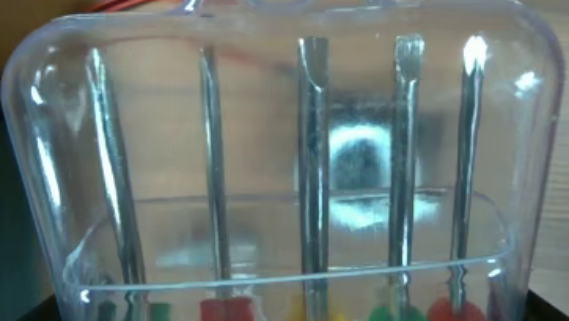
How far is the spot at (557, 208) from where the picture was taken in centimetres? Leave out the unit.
26.4
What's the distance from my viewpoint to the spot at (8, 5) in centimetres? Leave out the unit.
24.4
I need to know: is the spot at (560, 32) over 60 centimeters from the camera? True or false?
false
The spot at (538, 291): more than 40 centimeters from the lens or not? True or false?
false
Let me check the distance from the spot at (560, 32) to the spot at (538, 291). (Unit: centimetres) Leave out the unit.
13.9
